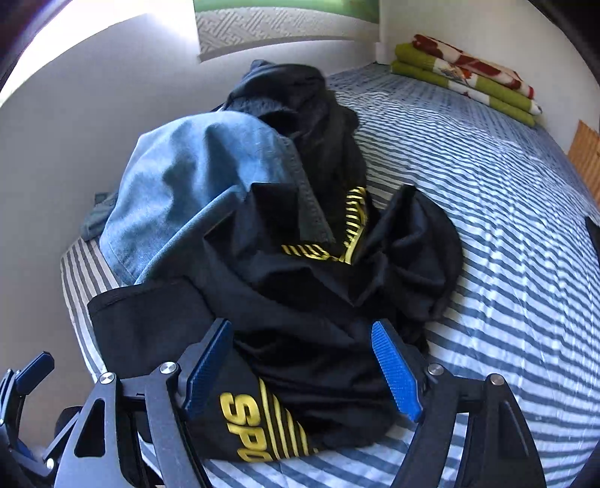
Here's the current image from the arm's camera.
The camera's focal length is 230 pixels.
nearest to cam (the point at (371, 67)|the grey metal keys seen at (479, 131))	Not visible.
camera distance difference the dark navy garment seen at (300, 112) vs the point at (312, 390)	8.0 cm.
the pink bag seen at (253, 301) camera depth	No pink bag in this image.
